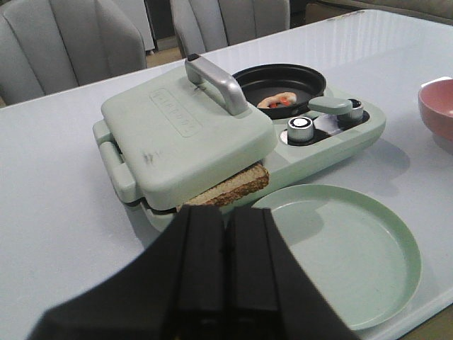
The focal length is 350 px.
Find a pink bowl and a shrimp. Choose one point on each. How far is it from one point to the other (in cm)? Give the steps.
Pink bowl: pixel (436, 95), depth ~ 55.3 cm
Shrimp: pixel (287, 98), depth ~ 53.4 cm
Offset in the image plane ~ 23.8 cm
Depth offset = 55.3 - 53.4 = 1.9 cm
Total distance = sqrt(offset in the image plane**2 + depth offset**2) = sqrt(23.8**2 + 1.9**2) = 23.9 cm
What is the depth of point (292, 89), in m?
0.588
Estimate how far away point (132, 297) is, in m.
0.068
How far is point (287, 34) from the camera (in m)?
1.002
